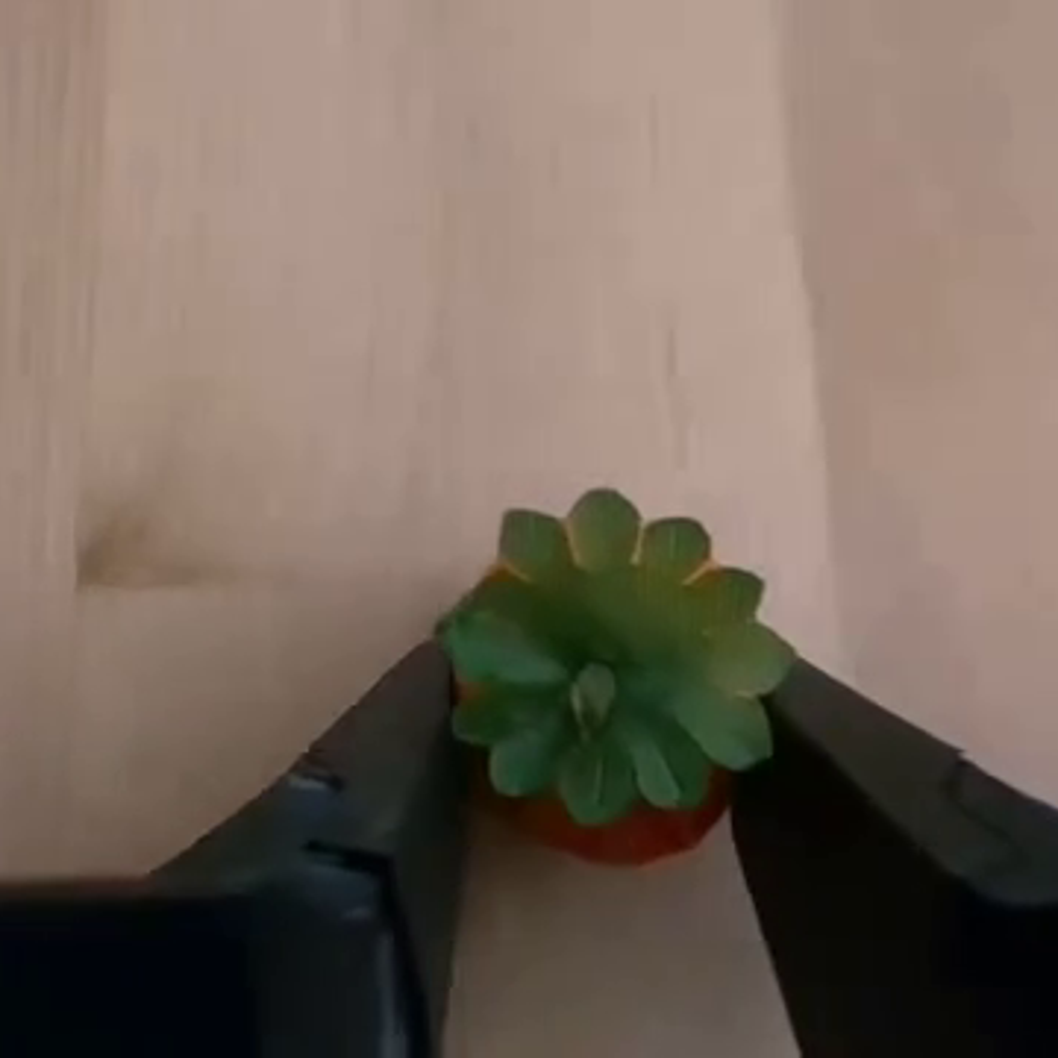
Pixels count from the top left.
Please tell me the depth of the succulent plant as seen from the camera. Around 8.5 cm.
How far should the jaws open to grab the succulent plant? Around 2.8 cm.
